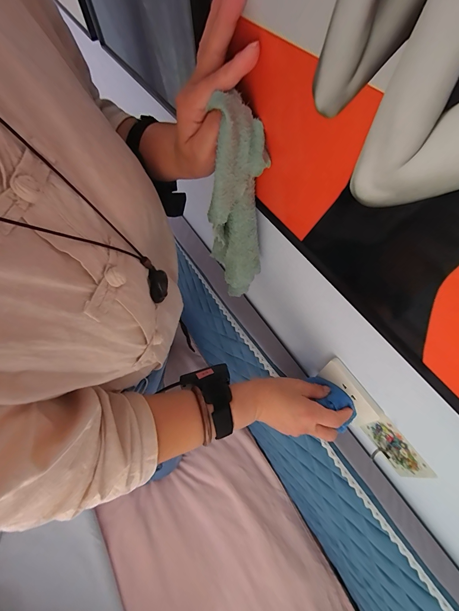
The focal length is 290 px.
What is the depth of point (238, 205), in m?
0.300
